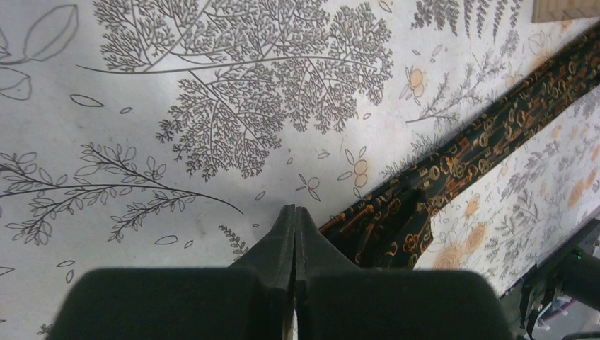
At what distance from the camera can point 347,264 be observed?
8.0 centimetres

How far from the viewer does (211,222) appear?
133mm

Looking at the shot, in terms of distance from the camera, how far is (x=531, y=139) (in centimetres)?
27.4

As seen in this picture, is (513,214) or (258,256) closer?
(258,256)

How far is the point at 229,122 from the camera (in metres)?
0.12

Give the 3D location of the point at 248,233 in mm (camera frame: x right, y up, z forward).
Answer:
(-25, -28, 145)

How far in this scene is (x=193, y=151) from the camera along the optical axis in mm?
121

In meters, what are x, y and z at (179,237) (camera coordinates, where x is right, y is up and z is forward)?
(-0.051, -0.027, 0.127)

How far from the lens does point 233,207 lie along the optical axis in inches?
5.38

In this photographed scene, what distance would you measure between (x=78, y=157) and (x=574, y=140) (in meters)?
0.44

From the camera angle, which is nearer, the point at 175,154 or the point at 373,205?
the point at 175,154

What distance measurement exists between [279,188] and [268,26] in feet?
0.23

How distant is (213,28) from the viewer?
11.2cm

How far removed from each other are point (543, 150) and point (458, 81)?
17.1cm

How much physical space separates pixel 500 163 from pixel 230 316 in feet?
0.94

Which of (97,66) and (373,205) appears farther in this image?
(373,205)

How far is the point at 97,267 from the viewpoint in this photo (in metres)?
0.11

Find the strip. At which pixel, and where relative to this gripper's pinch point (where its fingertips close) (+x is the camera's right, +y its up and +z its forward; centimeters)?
(453, 149), offset (10.3, 3.4, 5.1)
